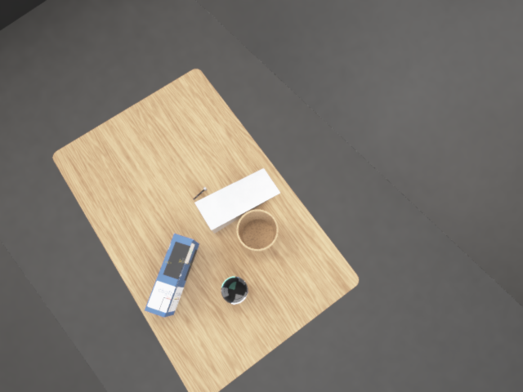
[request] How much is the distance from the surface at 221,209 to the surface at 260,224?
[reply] approximately 4 inches
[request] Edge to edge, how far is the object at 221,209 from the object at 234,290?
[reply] approximately 4 inches
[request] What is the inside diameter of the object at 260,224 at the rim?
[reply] approximately 3 inches
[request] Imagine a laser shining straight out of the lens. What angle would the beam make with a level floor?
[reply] approximately 75°
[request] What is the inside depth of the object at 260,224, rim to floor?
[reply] approximately 2 inches
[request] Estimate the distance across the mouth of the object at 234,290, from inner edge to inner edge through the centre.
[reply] approximately 2 inches
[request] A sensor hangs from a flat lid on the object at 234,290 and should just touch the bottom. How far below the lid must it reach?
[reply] approximately 2 inches
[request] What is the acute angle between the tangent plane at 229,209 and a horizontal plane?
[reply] approximately 15°
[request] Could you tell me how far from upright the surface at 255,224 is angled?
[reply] approximately 89°
